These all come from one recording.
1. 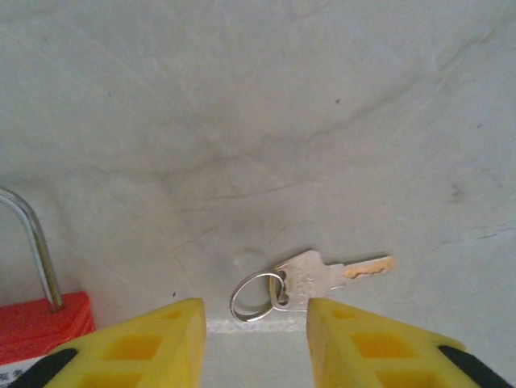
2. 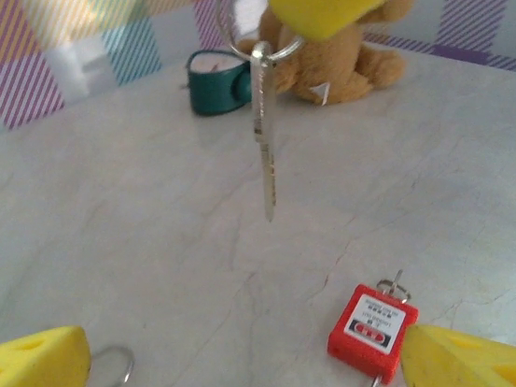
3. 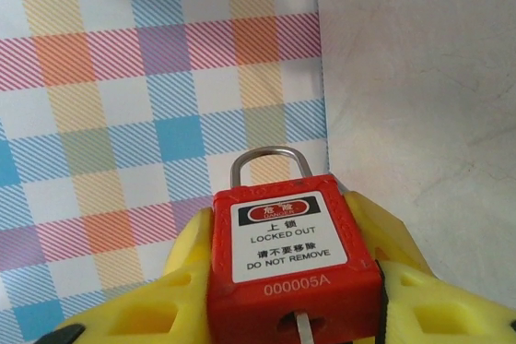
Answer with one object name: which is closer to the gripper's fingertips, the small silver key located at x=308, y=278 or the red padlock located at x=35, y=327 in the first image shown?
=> the small silver key
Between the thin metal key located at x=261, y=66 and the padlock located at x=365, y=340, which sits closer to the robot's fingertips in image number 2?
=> the thin metal key
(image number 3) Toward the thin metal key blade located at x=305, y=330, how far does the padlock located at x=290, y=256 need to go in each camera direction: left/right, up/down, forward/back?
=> right by 0.3 centimetres, then down by 1.4 centimetres, then back by 0.7 centimetres
